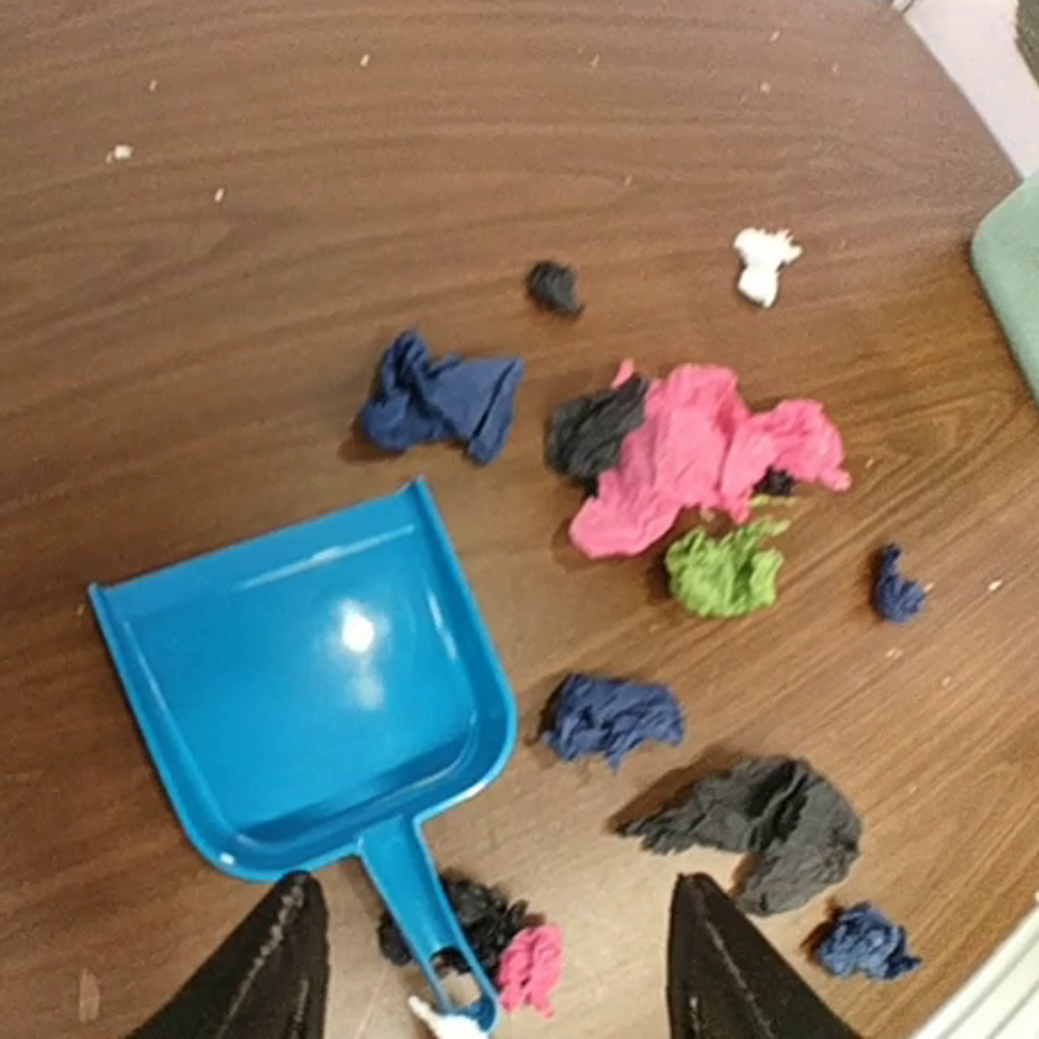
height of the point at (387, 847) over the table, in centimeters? 1.9 centimetres
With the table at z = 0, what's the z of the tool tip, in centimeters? 16.9 centimetres
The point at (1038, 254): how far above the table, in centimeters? 6.0 centimetres
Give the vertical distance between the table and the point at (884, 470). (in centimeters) 0.0 centimetres
